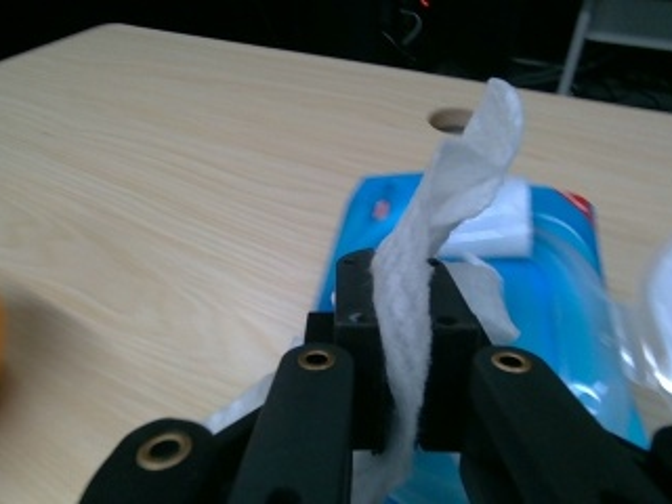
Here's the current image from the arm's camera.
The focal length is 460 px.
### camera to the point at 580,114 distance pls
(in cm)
38.9

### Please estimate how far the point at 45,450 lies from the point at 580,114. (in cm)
43.8

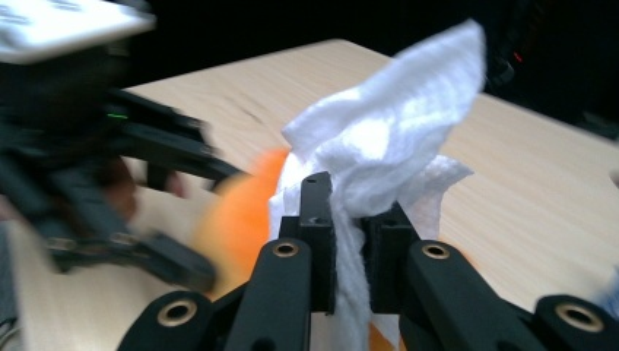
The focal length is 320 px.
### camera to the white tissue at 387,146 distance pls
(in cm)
8.5

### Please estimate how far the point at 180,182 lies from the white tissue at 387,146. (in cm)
17.6

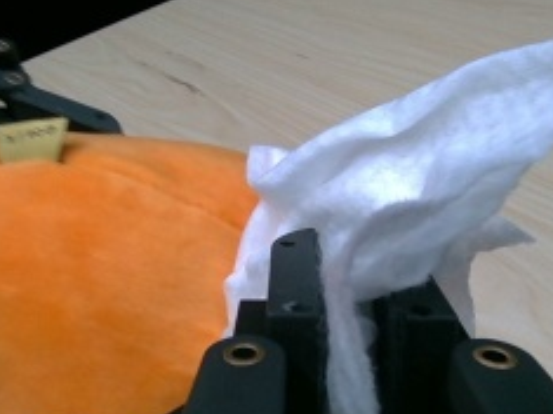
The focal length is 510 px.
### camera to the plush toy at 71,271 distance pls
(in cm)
10.2

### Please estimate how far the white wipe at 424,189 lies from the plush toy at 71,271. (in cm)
6.9

